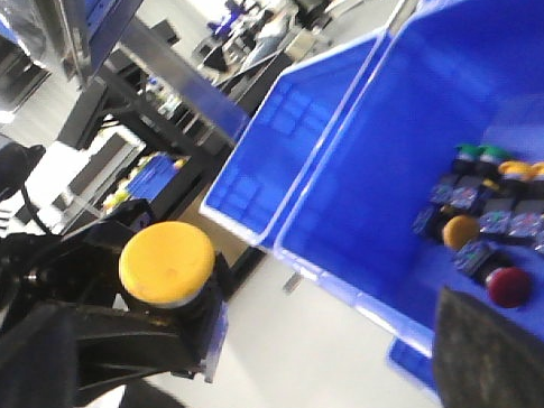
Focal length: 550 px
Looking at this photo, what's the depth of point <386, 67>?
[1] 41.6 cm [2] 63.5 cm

2

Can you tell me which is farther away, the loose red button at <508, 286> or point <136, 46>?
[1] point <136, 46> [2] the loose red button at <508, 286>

1

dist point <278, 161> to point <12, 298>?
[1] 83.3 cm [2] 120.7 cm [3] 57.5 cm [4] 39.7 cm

1

